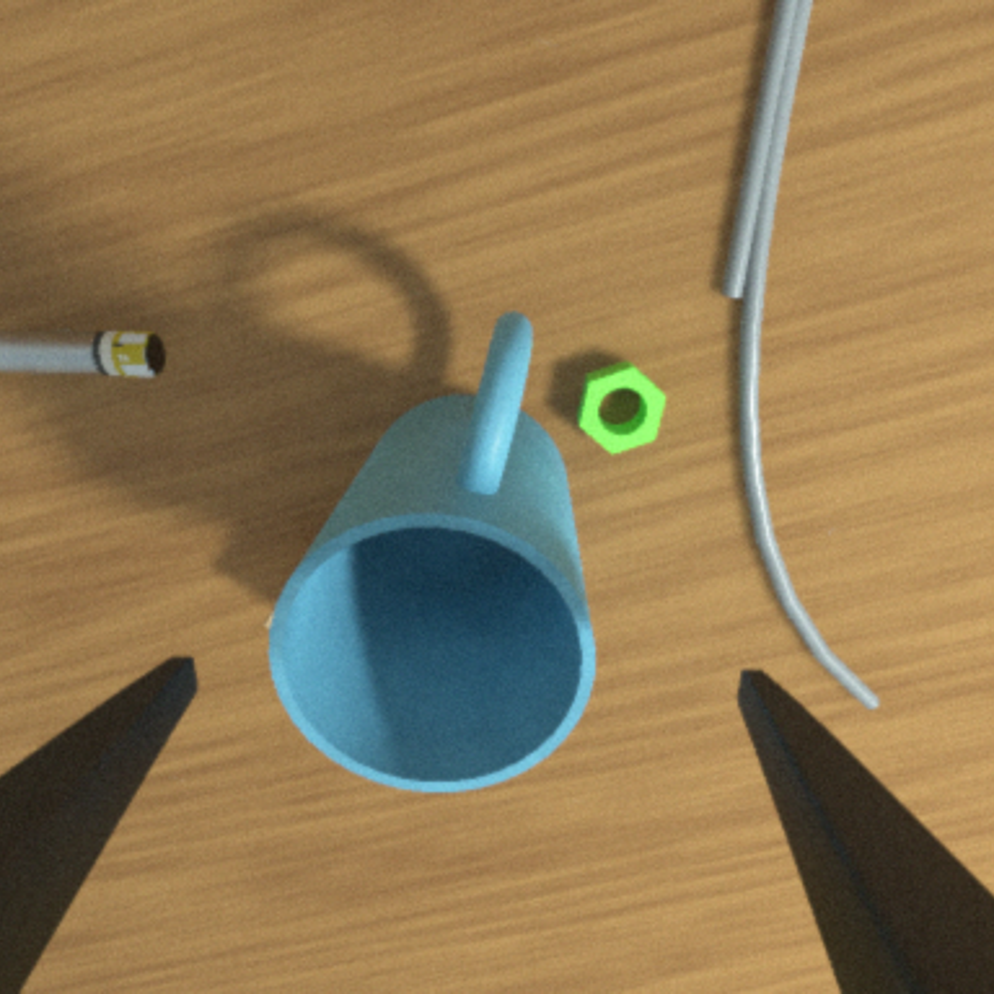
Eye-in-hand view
Horizontal and vertical move so the jaws point at the nut seen at 630,428 in cm? Roughly is fine. Number only. Positive means right and down. Answer: (+5, -1)
What's the range from the camera to the nut seen at 630,428 in cm? Roughly is fine. Number only. Answer: 25
How far left or right of the fingertips is the battery seen at 76,353 in cm? Roughly is fine. Number only. Count right as positive. Answer: -13
